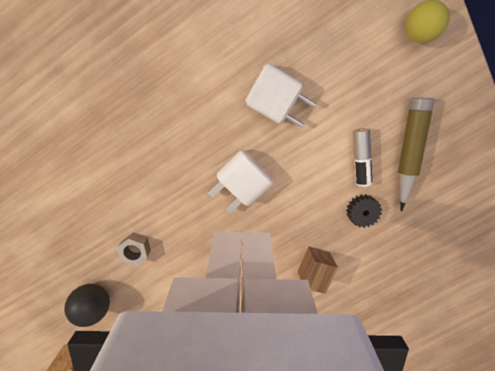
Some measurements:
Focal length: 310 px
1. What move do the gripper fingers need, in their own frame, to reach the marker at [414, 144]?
146 mm to the right, 28 mm up, 116 mm forward.
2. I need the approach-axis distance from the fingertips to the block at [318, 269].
99 mm.
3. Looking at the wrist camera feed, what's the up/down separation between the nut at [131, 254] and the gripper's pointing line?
82 mm down.
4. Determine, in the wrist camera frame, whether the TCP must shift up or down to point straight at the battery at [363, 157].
Up.
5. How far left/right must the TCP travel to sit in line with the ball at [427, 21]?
133 mm to the right.
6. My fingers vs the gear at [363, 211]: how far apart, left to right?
117 mm to the right.
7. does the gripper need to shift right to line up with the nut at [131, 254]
No.
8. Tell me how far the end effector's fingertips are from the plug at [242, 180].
108 mm.
